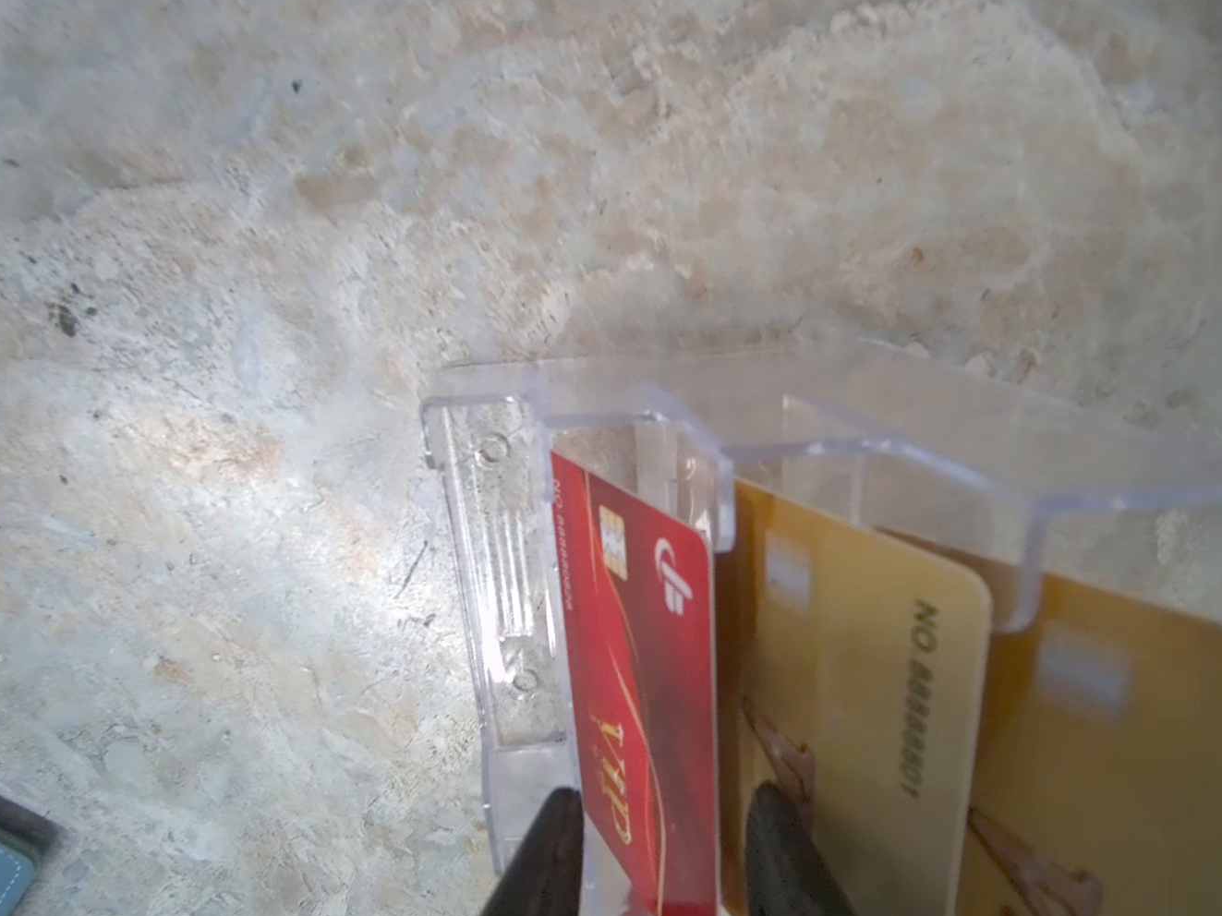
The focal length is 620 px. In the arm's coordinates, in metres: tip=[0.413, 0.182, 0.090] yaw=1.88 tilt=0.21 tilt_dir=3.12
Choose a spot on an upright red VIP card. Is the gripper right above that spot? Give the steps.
Upright red VIP card: pixel (640, 687)
Spot straight below the gripper: (639, 752)
Offset right in the image ≈ 0.000 m
Offset up in the image ≈ 0.010 m
Image right, in the arm's axes = (cos(yaw), sin(yaw)) = (cos(1.88), sin(1.88)) = (-0.304, 0.953)
Image up, in the arm's axes = (-sin(yaw), cos(yaw)) = (-0.953, -0.304)
Move = offset right × image right + offset up × image up = 0.000 × (-0.304, 0.953) + 0.010 × (-0.953, -0.304) = (-0.010, -0.003) m
New position = tip + move = (0.413, 0.182) + (-0.010, -0.003) = (0.403, 0.179) m
Length of the move = √((-0.010)² + (-0.003)²) = 0.010 m
Lined up (within 0.02 m)? 0.010 < 0.02, so yes
